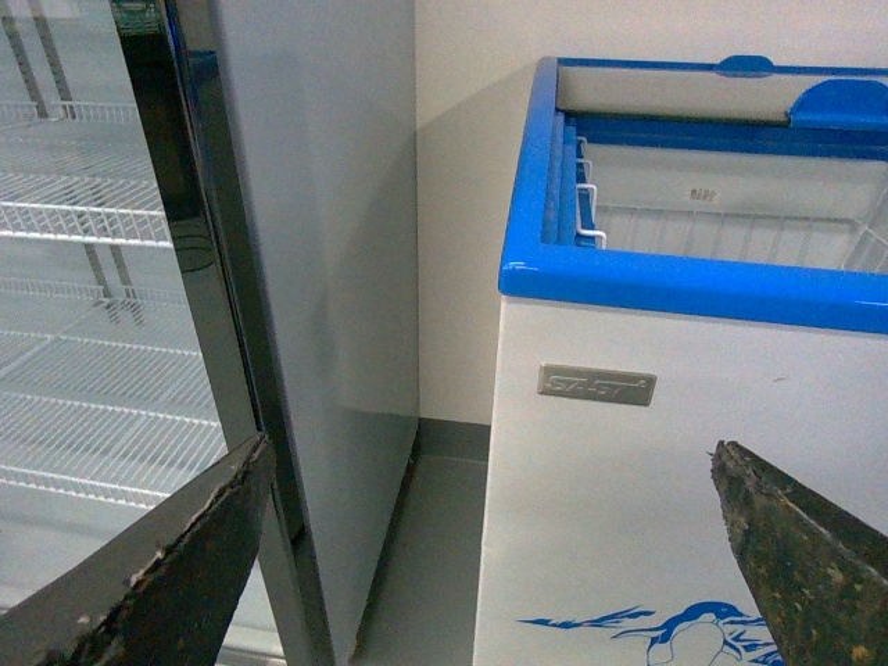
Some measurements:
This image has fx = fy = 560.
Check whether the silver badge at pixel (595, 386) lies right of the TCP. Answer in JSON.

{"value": true}

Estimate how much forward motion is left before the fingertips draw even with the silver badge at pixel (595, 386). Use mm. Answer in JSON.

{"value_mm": 199}

